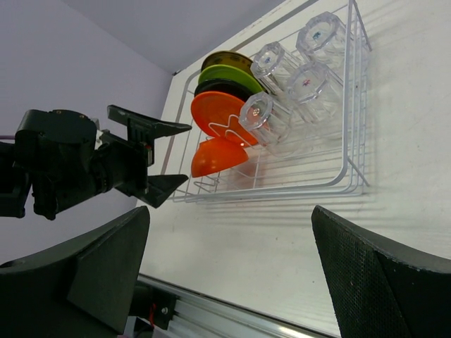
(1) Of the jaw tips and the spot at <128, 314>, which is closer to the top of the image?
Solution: the jaw tips
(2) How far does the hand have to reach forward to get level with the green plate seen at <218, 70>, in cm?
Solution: about 38.5 cm
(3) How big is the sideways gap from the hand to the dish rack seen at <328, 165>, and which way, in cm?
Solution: right 15.1 cm
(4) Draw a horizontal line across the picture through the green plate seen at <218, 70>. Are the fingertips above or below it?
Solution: below
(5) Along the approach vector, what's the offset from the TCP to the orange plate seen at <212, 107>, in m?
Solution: about 0.349 m
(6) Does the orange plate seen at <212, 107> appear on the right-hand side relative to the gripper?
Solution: no
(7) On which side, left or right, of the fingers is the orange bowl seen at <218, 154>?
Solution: left
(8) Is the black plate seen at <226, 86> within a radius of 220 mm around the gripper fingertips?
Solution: no
